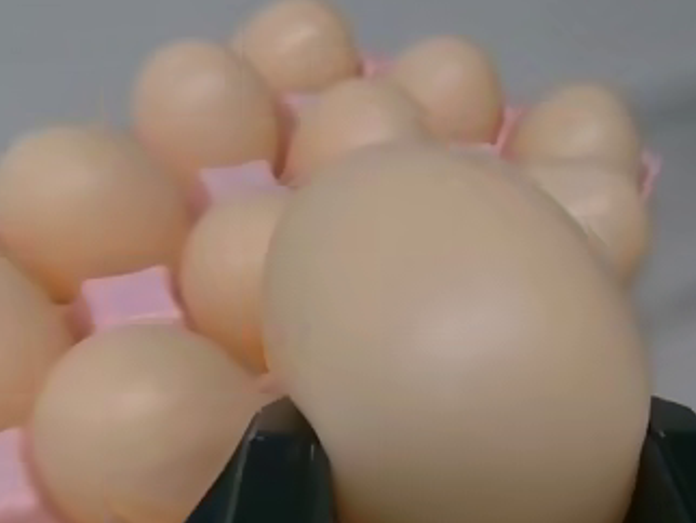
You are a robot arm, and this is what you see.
depth at the spot at <340, 189> ... 9.8 cm
the spot at <444, 277> distance from viewpoint ... 8.3 cm
3D distance between the spot at <526, 236> and the spot at <3, 264> ... 12.0 cm
the spot at <325, 314> range from camera ... 8.7 cm
